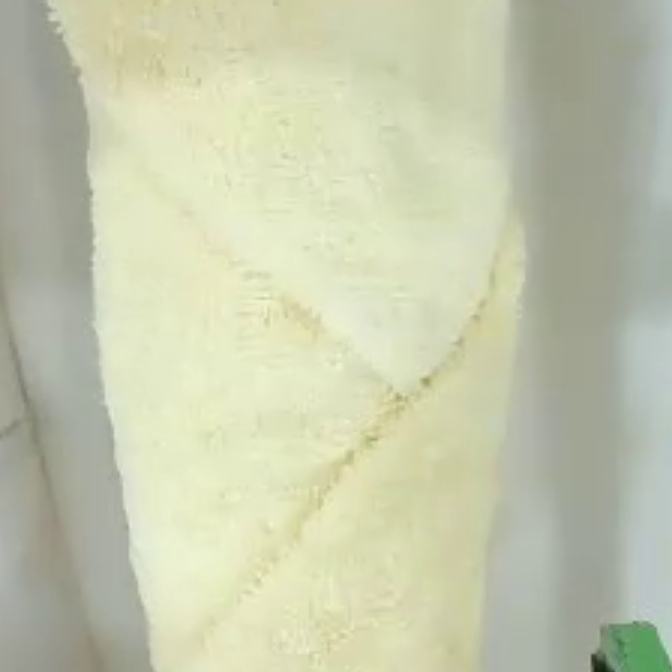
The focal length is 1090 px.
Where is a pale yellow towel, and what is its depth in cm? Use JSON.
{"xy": [292, 346], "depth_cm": 18.1}
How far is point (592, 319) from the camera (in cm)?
23.9
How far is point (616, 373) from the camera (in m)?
0.242
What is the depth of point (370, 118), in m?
0.164
